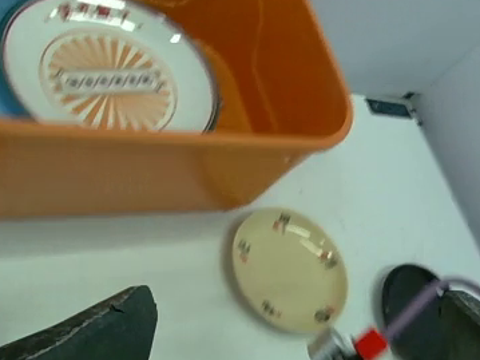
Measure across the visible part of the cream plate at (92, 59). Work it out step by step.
Real span ≈ 18.8 cm
Opposite edges: (2, 49), (209, 72)
Span in the image = √((209 − 2)² + (72 − 49)²) = 208 px
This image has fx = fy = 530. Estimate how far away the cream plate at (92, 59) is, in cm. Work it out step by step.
Depth = focal length × real span ÷ span in the image = 530 × 18.8 ÷ 208 = 47.9 cm
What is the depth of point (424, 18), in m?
0.78
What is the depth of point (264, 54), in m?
0.61
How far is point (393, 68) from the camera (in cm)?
87.5
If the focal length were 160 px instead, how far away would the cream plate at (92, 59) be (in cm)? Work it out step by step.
Depth = focal length × real span ÷ span in the image = 160 × 18.8 ÷ 208 = 14.5 cm
